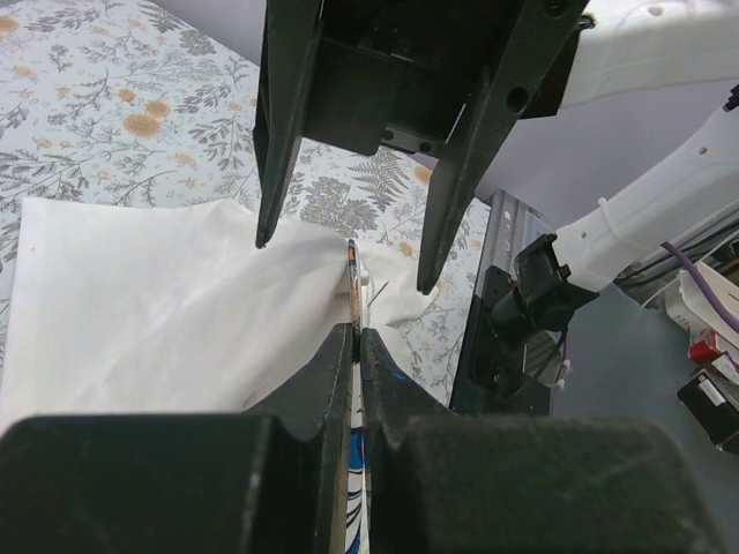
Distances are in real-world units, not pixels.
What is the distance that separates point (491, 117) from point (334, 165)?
1.641 feet

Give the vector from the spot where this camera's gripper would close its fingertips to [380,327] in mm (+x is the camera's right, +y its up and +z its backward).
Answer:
(24, -34, -365)

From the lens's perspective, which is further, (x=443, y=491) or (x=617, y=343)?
(x=617, y=343)

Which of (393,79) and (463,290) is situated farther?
(463,290)

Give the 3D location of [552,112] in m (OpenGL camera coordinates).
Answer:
(0.122, 0.107, -0.286)

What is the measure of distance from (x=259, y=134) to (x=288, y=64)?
0.056 m

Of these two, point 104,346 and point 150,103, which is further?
point 150,103

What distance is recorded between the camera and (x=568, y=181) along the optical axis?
740 millimetres

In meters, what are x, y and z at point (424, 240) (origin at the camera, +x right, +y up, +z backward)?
(0.027, 0.017, -0.189)

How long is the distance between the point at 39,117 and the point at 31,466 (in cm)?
59.7

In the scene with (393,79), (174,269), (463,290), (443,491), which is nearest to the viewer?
(443,491)

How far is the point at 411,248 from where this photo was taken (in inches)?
24.24

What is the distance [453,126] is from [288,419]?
0.180 m

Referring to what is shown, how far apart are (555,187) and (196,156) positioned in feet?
1.858

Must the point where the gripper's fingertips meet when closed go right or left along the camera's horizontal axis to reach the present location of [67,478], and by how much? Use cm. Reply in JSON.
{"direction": "left", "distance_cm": 1.9}

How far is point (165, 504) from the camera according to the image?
29mm

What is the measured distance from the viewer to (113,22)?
2.060 ft

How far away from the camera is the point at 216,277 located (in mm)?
467

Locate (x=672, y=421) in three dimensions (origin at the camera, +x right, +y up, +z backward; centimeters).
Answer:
(44.1, -19.9, -63.2)

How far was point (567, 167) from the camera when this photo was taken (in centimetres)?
72.4

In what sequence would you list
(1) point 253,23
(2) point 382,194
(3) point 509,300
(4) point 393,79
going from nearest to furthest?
1. (4) point 393,79
2. (3) point 509,300
3. (2) point 382,194
4. (1) point 253,23

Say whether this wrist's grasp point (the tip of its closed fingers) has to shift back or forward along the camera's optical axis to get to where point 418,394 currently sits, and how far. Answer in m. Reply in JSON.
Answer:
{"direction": "back", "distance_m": 0.061}

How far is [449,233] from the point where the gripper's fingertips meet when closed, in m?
0.056

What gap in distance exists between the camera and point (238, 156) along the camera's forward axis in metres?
0.579

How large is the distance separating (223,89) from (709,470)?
85.2 cm

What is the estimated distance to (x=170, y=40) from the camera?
65.5 centimetres

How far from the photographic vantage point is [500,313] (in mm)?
565
